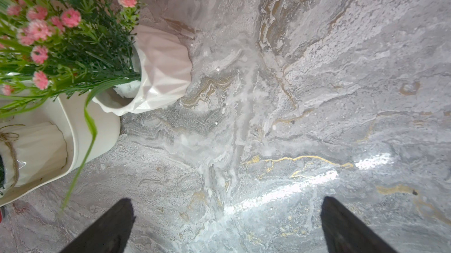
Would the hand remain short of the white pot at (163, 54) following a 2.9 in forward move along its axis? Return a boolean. true
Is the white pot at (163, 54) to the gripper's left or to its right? left
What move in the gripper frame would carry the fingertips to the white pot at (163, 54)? left: 2.5 in; up: 1.5 in; forward: 5.2 in
